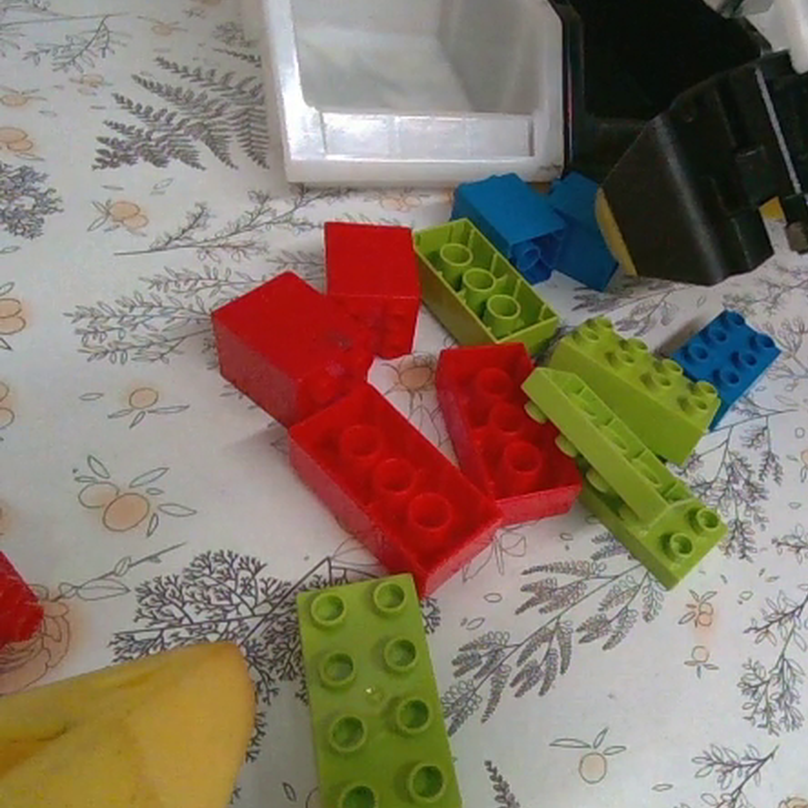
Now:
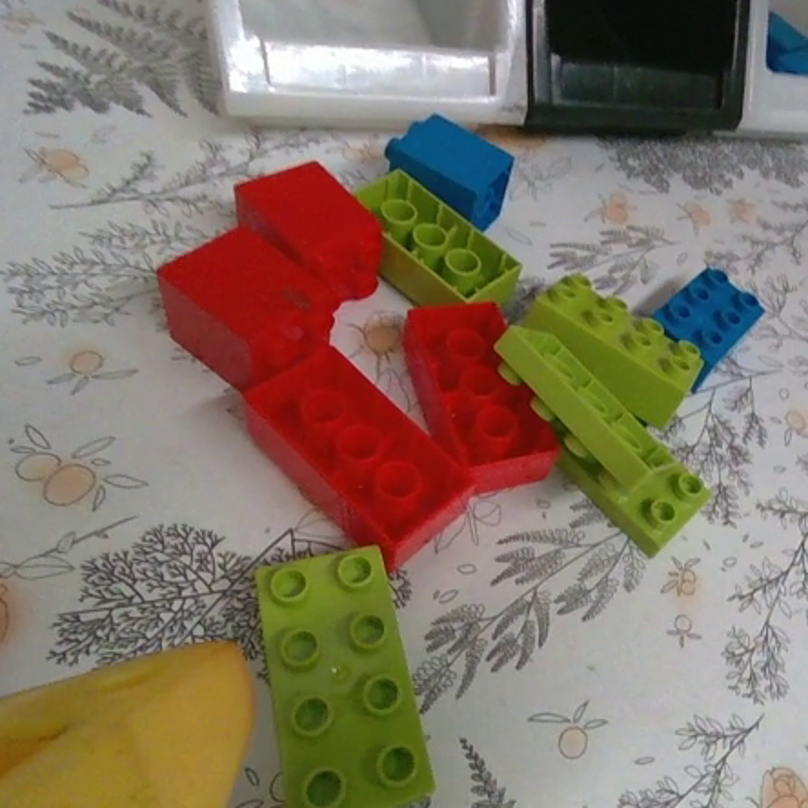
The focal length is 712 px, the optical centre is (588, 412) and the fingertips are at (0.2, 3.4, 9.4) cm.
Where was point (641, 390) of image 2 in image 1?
[660, 428]
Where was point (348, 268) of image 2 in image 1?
[387, 313]
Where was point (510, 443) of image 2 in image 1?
[535, 477]
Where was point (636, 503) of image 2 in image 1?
[655, 536]
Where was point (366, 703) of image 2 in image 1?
[398, 723]
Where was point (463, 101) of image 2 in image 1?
[503, 161]
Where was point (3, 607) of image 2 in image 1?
[65, 625]
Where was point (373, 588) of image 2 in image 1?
[406, 614]
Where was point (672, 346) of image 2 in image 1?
[691, 386]
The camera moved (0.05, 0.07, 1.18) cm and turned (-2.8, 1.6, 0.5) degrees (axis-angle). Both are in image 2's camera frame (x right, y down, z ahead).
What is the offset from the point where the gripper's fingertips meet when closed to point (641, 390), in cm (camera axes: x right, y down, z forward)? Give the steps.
Match in image 1: (660, 428)
Lens distortion: small
Corrected for the turn = (660, 428) rotated by (2.8, -1.6, -0.5) degrees = (640, 393)
Parallax in y = 393 - 390 = 3 px, too small to triangulate
Estimated depth: about 25.2 cm
Right of the camera = (x - centre x) * depth / focal length = (641 - 588) * 25.2 / 712 = 1.9 cm
Down from the camera = (y - centre y) * depth / focal length = (390 - 412) * 25.2 / 712 = -0.8 cm
From the fingertips = (right, down, depth) - fingertips = (1.9, -0.8, 25.2) - (0.2, 3.4, 9.4) = (1.7, -4.2, 15.8) cm
Is that point where the fingertips would close? no
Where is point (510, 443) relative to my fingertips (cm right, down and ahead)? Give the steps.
Match in image 1: (535, 477)
Lens distortion: small
Corrected for the turn = (535, 477) rotated by (2.8, -1.6, -0.5) degrees = (516, 443)
Parallax in x = 516 - 510 = 6 px, too small to triangulate
Estimated depth: about 22.3 cm
Right of the camera = (x - centre x) * depth / focal length = (510 - 588) * 22.3 / 712 = -2.4 cm
Down from the camera = (y - centre y) * depth / focal length = (443 - 412) * 22.3 / 712 = 1.0 cm
From the fingertips = (right, down, depth) - fingertips = (-2.4, 1.0, 22.3) - (0.2, 3.4, 9.4) = (-2.6, -2.4, 12.9) cm
Is that point where the fingertips would close? no
